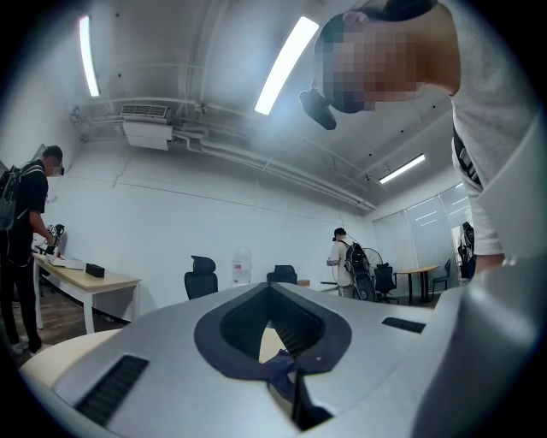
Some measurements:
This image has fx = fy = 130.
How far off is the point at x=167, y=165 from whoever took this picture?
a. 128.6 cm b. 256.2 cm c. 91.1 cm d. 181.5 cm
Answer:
d
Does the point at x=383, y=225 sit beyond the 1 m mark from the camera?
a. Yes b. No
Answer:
a
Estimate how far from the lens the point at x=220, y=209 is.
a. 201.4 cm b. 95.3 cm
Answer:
a
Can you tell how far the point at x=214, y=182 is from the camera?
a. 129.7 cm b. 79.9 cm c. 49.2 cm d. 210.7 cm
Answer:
d
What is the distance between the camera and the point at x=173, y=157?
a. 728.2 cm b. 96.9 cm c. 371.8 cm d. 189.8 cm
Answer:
d
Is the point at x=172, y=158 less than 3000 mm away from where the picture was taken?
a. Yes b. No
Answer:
a
